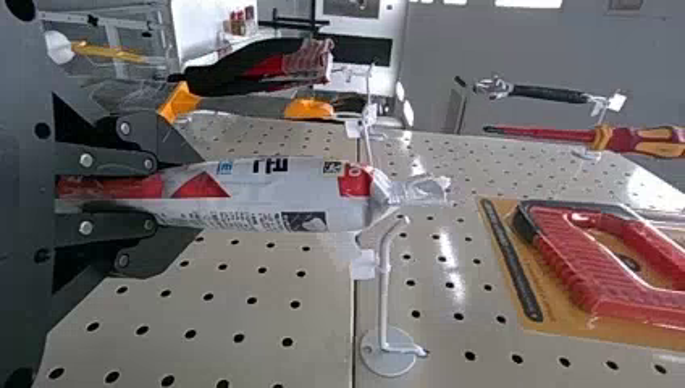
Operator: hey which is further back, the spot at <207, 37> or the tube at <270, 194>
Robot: the spot at <207, 37>
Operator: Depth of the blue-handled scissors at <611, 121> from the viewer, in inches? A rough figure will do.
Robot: not visible
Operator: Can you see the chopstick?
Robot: no
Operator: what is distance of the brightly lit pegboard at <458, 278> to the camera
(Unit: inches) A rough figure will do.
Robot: about 11 inches
